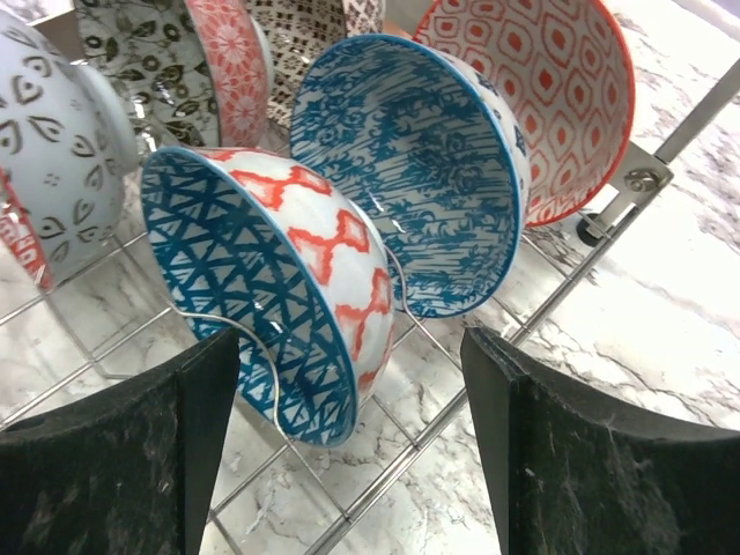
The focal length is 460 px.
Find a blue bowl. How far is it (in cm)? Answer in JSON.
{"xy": [391, 124], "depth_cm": 22.0}
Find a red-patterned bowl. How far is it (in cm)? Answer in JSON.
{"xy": [556, 58], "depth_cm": 22.7}
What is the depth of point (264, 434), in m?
0.23
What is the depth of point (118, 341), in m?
0.24
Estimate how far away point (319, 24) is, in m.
0.28
